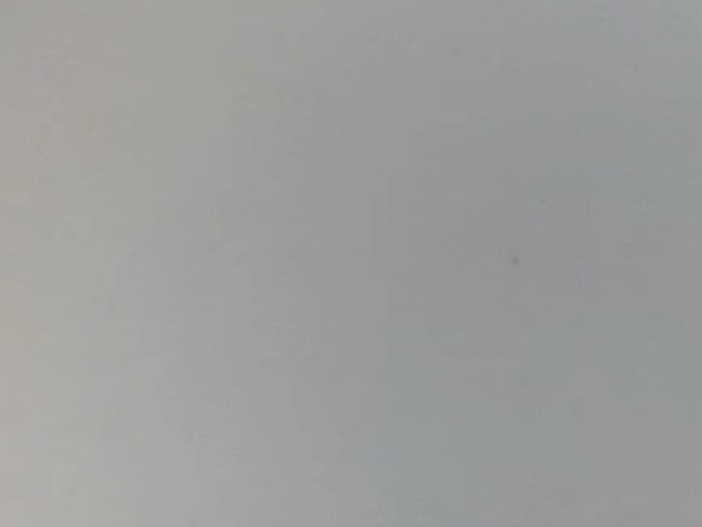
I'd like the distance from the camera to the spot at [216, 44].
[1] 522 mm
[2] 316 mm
1
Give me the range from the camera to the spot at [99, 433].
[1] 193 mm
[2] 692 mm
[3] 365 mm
3
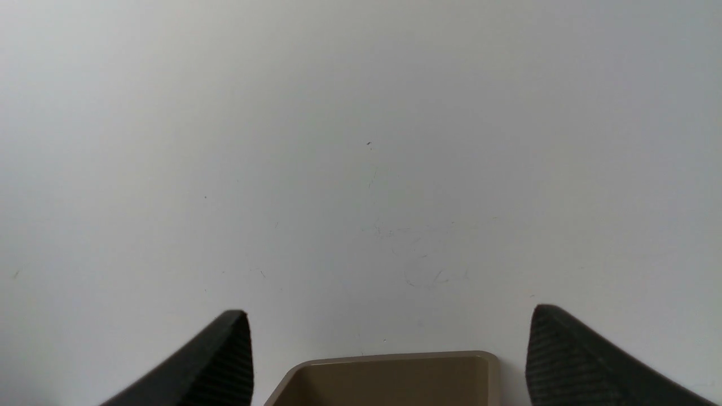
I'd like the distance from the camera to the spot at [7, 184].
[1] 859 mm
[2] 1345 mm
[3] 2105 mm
1
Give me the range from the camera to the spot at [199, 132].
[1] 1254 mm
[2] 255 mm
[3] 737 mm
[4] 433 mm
3
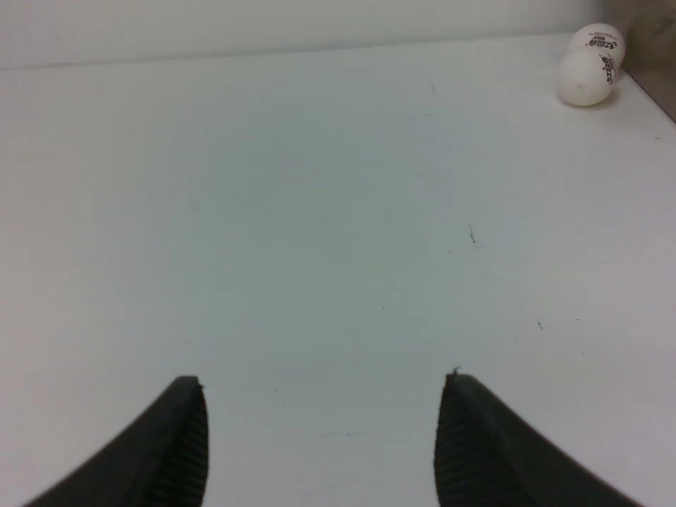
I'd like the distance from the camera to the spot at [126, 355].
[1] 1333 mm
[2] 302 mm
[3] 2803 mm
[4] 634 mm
2
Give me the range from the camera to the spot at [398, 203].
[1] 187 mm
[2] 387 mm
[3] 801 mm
2
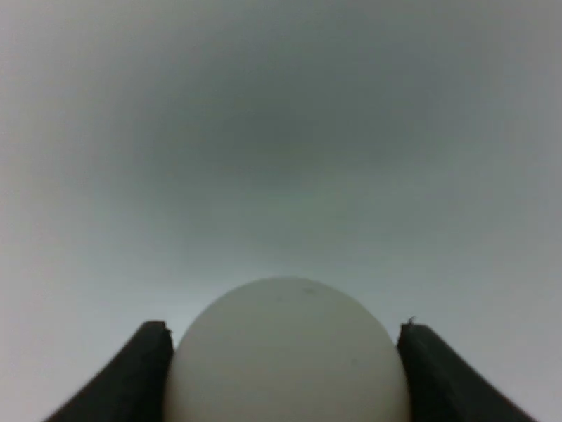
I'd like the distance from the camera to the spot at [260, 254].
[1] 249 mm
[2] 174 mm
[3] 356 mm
2
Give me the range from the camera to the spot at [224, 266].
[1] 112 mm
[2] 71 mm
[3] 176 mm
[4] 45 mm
3
